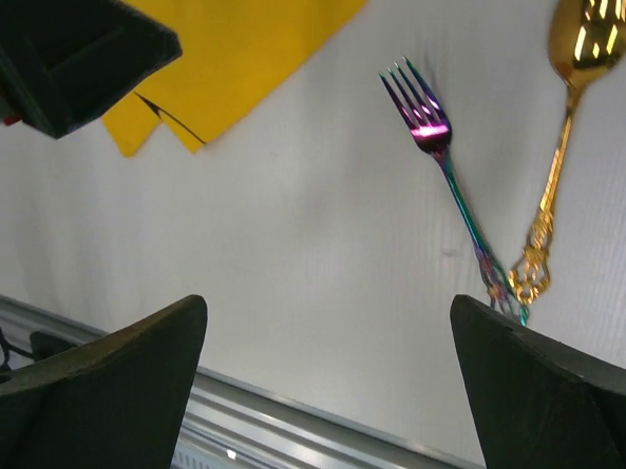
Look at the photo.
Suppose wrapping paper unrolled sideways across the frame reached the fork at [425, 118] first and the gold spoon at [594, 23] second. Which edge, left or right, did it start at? Left.
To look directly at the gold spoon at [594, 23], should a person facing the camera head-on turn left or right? Left.
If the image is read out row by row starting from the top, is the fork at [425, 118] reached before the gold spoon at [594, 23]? No.
